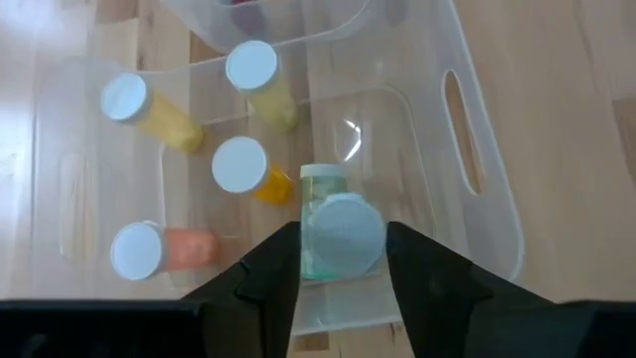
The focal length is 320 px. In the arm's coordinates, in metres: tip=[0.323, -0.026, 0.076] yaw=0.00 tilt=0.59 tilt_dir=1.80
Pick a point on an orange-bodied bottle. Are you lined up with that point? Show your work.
Orange-bodied bottle: at (153, 250)
Spot straight below the gripper: (349, 237)
Gap right in the picture ≈ -0.090 m
Gap up in the picture ≈ -0.004 m
Picture right, in the arm's axes = (cos(yaw), sin(yaw)) = (cos(0.00), sin(0.00)) = (1.000, 0.000)
Picture up, in the arm's axes = (-sin(yaw), cos(yaw)) = (0.000, 1.000)
Move = gap right * picture right + gap up * picture up = -0.090 * (1.000, 0.000) + (-0.004) * (0.000, 1.000) = (-0.090, -0.004) m
Goal = tip + move = (0.323, -0.026) + (-0.090, -0.004) = (0.233, -0.030) m
Length of the move = sqrt((-0.090)^2 + (-0.004)^2) = 0.090 m
Lined up (within 0.02 m)? 0.090 >= 0.02, so no
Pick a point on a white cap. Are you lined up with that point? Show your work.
White cap: at (239, 160)
Spot straight below the gripper: (349, 237)
Gap right in the picture ≈ -0.051 m
Gap up in the picture ≈ 0.037 m
Picture right, in the arm's axes = (cos(yaw), sin(yaw)) = (cos(0.00), sin(0.00)) = (1.000, 0.000)
Picture up, in the arm's axes = (-sin(yaw), cos(yaw)) = (0.000, 1.000)
Move = gap right * picture right + gap up * picture up = -0.051 * (1.000, 0.000) + 0.037 * (0.000, 1.000) = (-0.051, 0.037) m
Goal = tip + move = (0.323, -0.026) + (-0.051, 0.037) = (0.272, 0.011) m
Length of the move = sqrt((-0.051)^2 + 0.037^2) = 0.063 m
Lined up (within 0.02 m)? 0.063 >= 0.02, so no
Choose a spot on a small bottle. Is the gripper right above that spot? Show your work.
Small bottle: at (135, 105)
Spot straight below the gripper: (349, 237)
Gap right in the picture ≈ -0.108 m
Gap up in the picture ≈ 0.068 m
Picture right, in the arm's axes = (cos(yaw), sin(yaw)) = (cos(0.00), sin(0.00)) = (1.000, 0.000)
Picture up, in the arm's axes = (-sin(yaw), cos(yaw)) = (0.000, 1.000)
Move = gap right * picture right + gap up * picture up = -0.108 * (1.000, 0.000) + 0.068 * (0.000, 1.000) = (-0.108, 0.068) m
Goal = tip + move = (0.323, -0.026) + (-0.108, 0.068) = (0.215, 0.042) m
Length of the move = sqrt((-0.108)^2 + 0.068^2) = 0.128 m
Lined up (within 0.02 m)? 0.128 >= 0.02, so no
